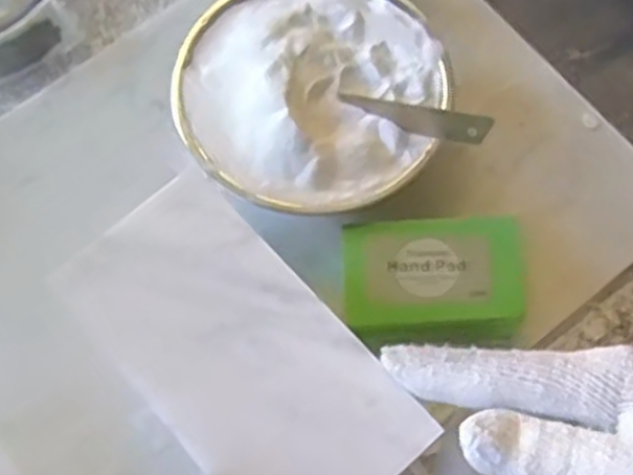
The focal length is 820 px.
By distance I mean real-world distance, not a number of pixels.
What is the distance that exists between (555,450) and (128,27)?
38.4 centimetres

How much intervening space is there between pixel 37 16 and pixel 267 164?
0.588ft

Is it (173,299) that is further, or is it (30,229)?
(30,229)

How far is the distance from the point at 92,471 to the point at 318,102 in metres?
0.229

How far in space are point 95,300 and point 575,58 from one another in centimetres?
152.6

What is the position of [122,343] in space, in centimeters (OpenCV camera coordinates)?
(-7.5, 4.2, 31.9)

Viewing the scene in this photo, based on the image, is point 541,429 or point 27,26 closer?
point 541,429

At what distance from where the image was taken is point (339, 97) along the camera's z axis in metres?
0.462

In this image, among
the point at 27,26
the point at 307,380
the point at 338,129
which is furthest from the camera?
the point at 27,26

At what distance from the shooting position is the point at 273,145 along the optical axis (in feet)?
1.452

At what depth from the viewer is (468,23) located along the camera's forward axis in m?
0.530

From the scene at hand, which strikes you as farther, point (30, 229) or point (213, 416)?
point (30, 229)

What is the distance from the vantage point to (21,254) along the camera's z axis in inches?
17.88

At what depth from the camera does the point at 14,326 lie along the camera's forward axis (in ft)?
1.422

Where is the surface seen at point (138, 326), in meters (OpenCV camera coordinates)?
(-0.070, 0.036, 0.322)

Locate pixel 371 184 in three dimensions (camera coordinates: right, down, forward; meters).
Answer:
(0.030, -0.027, 0.445)

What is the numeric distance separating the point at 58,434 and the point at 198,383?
5.36 inches

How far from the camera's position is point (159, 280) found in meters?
0.332

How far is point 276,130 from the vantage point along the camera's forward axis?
0.441m

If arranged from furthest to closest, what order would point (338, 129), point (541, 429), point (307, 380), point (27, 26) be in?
1. point (27, 26)
2. point (338, 129)
3. point (307, 380)
4. point (541, 429)

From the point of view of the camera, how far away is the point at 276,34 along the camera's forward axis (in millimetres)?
469

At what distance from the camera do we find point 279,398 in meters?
0.322

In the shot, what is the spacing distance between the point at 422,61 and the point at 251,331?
21.2 cm
